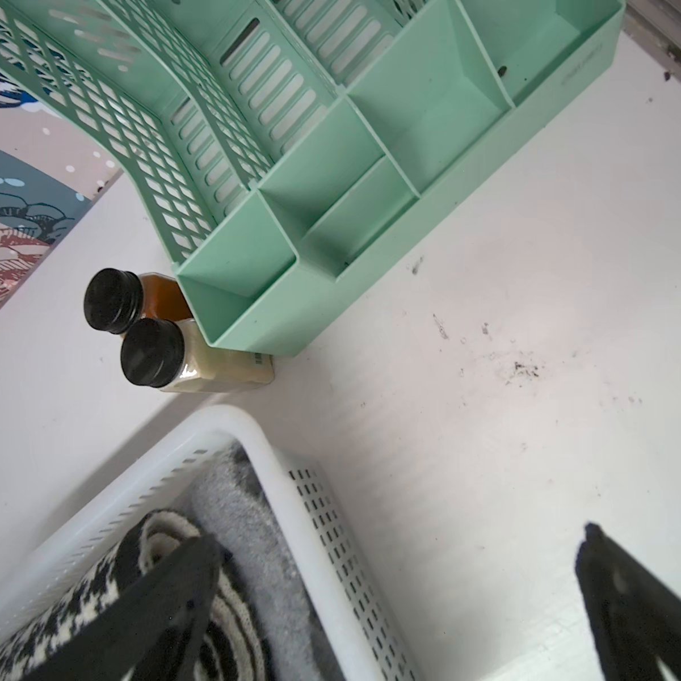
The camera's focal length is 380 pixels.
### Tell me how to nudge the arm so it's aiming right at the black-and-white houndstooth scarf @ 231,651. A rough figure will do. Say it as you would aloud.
Ten centimetres left; seventeen centimetres down

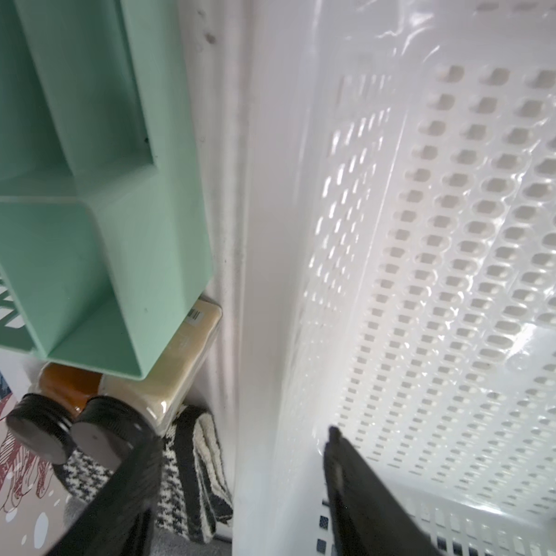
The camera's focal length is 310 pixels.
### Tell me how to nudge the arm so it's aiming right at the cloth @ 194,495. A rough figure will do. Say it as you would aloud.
Four centimetres left; twenty-two centimetres down

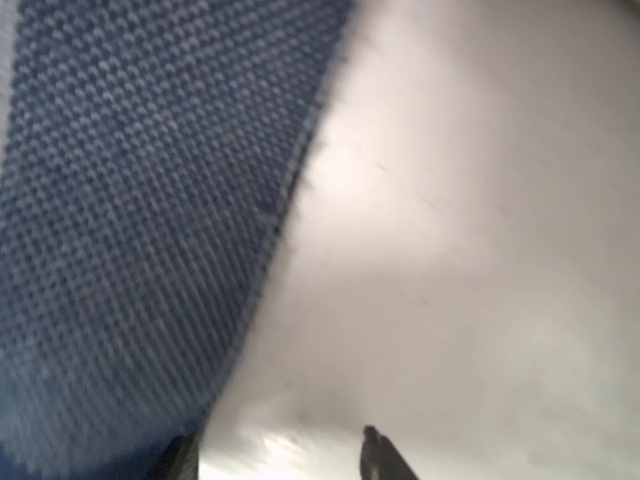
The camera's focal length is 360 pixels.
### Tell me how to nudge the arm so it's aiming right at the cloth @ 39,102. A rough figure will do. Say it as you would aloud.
Five centimetres left; eight centimetres up

